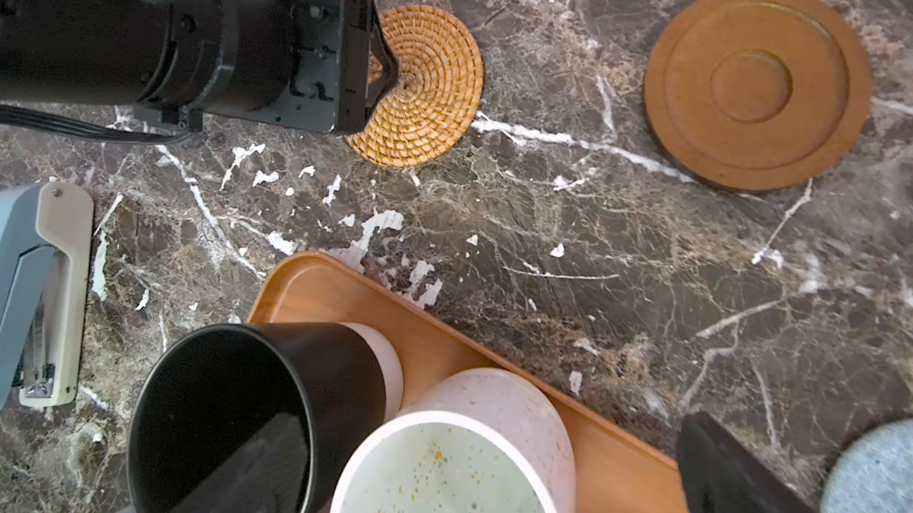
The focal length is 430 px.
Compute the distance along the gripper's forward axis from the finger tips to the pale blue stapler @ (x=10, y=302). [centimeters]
16.5

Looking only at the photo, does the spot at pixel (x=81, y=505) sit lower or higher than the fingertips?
lower

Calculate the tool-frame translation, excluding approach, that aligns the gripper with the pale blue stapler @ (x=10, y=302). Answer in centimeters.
left: 31.6, then down: 10.0

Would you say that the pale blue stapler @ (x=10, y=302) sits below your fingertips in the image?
no

